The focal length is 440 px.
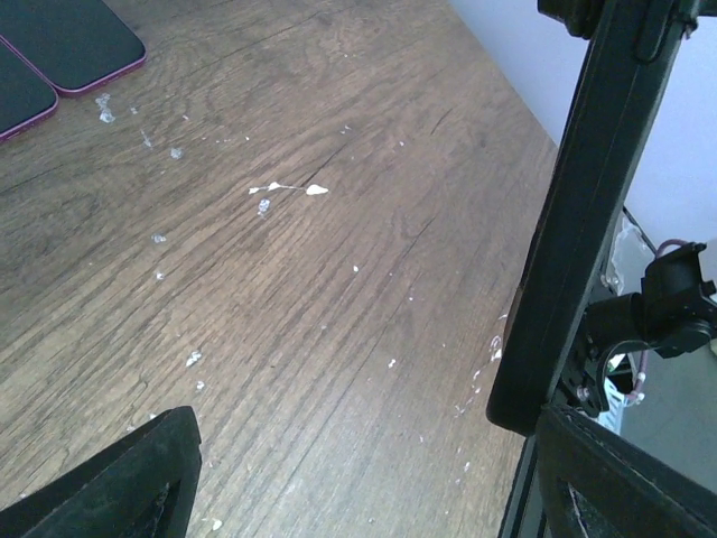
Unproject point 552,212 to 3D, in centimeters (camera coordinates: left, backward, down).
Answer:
(-3.7, -8.4, -1.2)

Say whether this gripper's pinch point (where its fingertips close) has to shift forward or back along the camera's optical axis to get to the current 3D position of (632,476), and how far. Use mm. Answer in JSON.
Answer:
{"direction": "back", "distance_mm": 33}

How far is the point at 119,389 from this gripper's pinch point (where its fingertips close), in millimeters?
187

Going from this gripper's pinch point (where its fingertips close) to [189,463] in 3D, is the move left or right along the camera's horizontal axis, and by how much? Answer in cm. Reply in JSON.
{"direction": "left", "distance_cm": 3.7}

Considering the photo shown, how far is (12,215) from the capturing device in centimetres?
22.5

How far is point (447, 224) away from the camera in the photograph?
43.1 cm

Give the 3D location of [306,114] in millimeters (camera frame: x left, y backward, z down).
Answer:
(48, -369, -133)

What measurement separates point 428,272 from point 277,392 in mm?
178

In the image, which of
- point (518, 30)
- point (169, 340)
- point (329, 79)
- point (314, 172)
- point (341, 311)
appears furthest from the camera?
point (518, 30)

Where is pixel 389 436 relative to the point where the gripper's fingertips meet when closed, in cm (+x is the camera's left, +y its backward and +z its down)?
(-1.8, -22.0, 8.3)

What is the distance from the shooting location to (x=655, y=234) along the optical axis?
0.723 meters

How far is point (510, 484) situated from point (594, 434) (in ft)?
1.123

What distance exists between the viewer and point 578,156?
0.081 metres

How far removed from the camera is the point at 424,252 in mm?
399

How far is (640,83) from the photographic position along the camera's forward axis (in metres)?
0.075

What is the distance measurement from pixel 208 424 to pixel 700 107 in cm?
70.5

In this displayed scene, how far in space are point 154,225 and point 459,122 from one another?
0.368 m

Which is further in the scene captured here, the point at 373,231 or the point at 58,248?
the point at 373,231

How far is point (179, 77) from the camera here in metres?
0.309

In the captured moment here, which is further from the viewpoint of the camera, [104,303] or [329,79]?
[329,79]

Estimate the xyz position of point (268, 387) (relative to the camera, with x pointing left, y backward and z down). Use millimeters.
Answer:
(59, -275, 72)

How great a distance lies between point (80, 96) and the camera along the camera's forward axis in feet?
0.867

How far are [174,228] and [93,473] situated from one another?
22.9 cm

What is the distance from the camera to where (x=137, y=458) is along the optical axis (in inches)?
2.80

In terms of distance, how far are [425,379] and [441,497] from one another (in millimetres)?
86

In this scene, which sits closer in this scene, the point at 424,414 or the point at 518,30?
the point at 424,414

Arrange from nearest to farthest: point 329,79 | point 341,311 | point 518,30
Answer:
point 341,311 < point 329,79 < point 518,30
